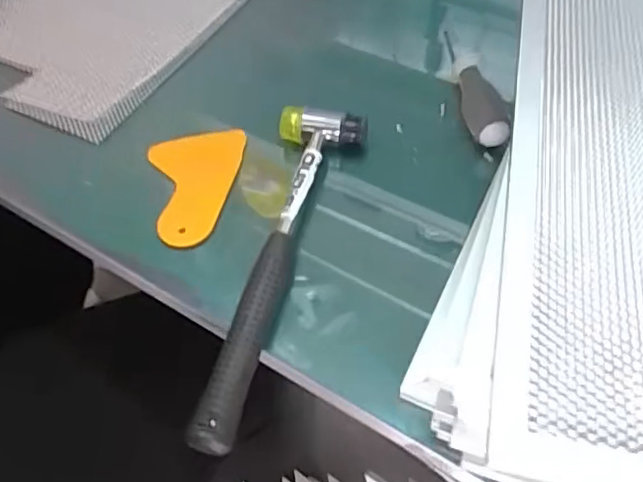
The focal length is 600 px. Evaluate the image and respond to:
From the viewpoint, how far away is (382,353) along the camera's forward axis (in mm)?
856

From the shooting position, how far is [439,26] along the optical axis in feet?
3.878

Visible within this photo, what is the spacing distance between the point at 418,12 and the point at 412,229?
446mm

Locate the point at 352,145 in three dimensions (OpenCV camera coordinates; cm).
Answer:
(2.2, -6.8, 42.8)

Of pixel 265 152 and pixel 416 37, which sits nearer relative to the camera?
pixel 265 152

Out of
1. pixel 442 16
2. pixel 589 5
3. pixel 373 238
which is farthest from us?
pixel 442 16

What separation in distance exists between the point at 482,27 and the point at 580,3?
2.838 feet

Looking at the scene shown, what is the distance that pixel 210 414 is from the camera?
309 millimetres

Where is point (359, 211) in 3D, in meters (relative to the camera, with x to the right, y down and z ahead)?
(0.063, -0.048, 0.995)

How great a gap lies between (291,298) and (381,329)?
0.134 metres

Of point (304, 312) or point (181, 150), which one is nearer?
point (181, 150)

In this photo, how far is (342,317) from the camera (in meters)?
0.852

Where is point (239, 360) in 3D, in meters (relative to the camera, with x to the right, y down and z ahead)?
(-0.045, 0.066, 0.333)

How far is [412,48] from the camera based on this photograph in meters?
1.266

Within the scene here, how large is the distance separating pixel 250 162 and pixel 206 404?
75.6cm

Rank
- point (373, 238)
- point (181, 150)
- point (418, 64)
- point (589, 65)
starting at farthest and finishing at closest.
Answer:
1. point (418, 64)
2. point (373, 238)
3. point (181, 150)
4. point (589, 65)

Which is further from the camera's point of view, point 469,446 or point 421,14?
point 421,14

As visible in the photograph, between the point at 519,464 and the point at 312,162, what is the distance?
0.752 ft

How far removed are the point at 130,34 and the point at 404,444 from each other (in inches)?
23.13

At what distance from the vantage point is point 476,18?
1.142m

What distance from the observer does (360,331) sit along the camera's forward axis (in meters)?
0.854

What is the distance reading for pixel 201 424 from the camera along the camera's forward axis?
30.6 centimetres

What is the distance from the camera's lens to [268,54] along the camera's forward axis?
0.860m
